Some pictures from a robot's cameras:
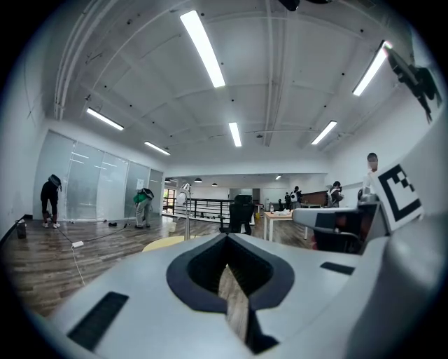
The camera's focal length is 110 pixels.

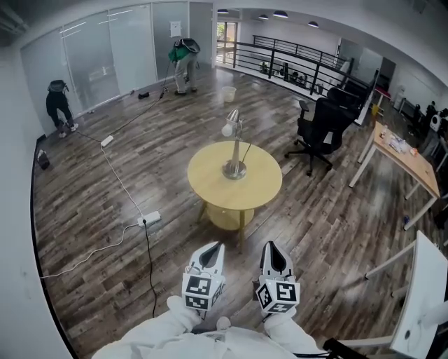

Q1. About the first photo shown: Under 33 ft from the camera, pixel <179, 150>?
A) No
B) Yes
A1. B)

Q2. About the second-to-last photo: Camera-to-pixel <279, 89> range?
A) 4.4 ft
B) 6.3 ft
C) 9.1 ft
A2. B)

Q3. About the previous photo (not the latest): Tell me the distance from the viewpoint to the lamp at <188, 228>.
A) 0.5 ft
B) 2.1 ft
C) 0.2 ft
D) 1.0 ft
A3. B)

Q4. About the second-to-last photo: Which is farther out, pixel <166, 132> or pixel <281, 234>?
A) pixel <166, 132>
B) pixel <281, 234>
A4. A)

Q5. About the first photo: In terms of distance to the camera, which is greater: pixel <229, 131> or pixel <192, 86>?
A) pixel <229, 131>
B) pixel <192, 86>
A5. A)

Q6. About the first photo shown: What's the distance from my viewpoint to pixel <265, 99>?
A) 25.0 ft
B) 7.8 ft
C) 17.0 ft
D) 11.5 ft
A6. B)

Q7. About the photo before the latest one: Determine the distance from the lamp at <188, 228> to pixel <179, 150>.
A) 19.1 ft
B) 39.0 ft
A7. A)

